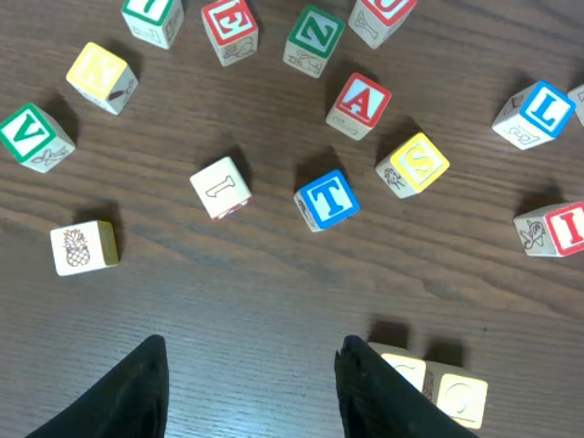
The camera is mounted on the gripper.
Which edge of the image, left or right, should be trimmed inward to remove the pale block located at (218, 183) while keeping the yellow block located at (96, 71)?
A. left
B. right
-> B
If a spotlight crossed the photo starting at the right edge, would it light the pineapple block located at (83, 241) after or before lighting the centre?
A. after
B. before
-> A
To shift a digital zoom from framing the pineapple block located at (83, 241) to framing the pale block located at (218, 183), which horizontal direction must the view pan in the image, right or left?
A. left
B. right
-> B
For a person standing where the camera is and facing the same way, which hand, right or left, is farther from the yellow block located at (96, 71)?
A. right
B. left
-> A
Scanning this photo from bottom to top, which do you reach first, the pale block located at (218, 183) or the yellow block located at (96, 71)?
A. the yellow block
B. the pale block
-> B
